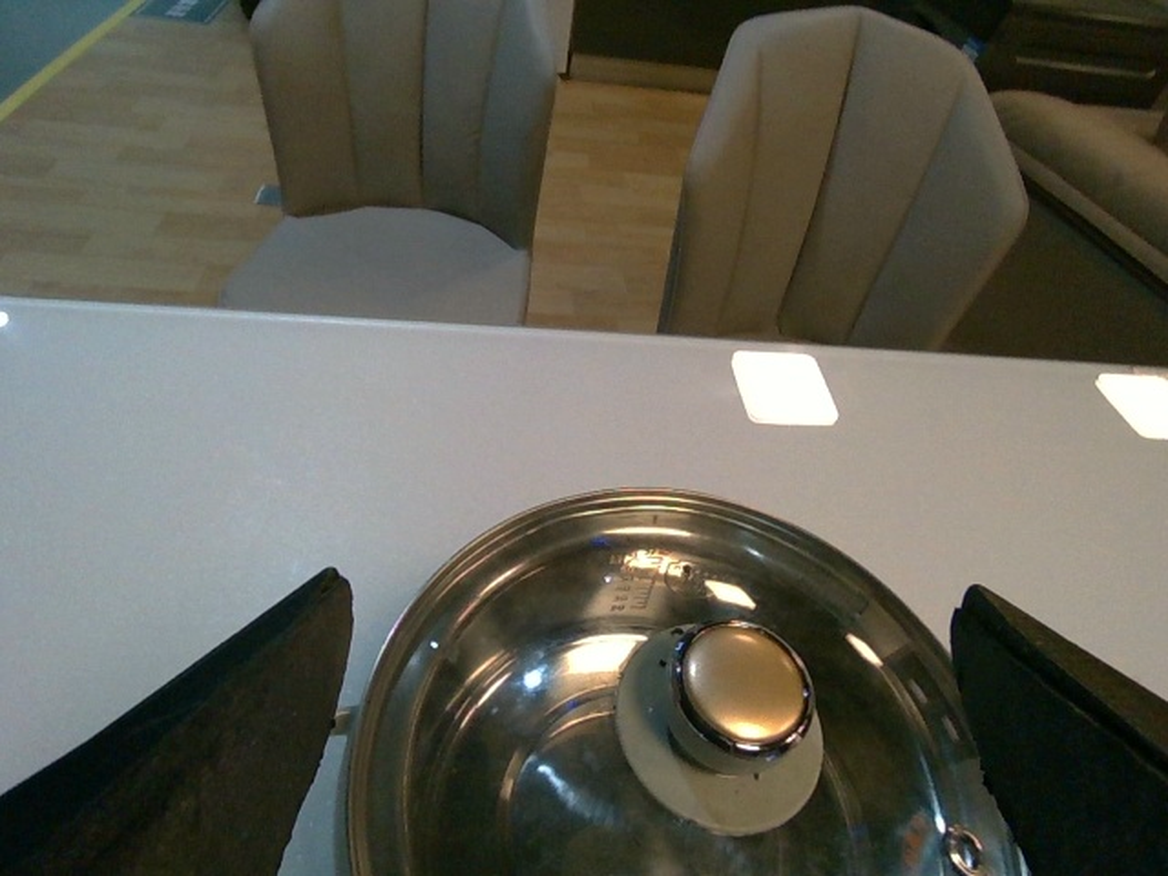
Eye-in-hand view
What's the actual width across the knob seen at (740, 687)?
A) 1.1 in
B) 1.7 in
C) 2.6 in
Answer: B
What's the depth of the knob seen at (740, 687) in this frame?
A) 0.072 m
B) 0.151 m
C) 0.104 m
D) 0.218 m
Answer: D
